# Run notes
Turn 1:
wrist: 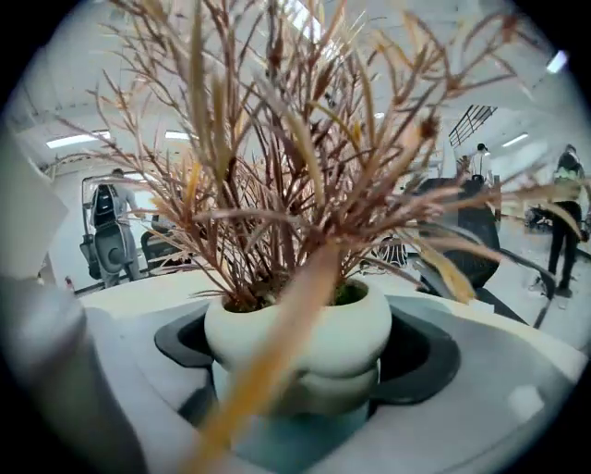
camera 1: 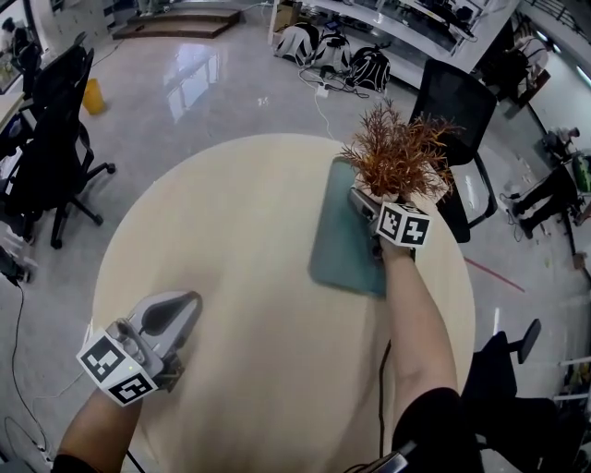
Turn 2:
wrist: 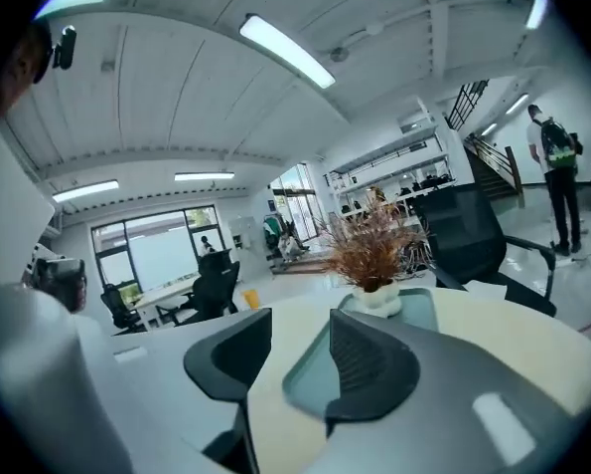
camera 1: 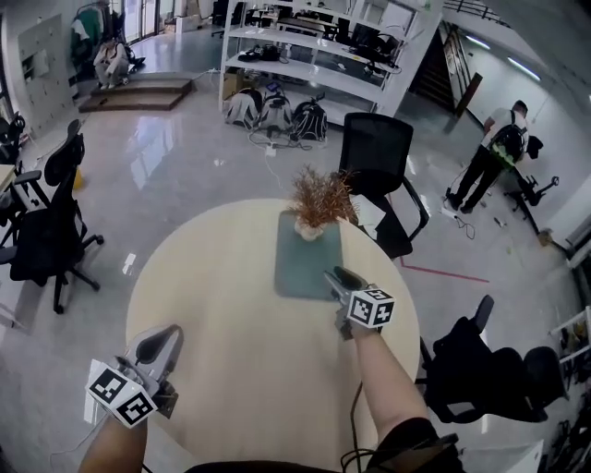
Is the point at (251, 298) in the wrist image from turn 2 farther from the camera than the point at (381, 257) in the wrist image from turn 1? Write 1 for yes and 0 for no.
1
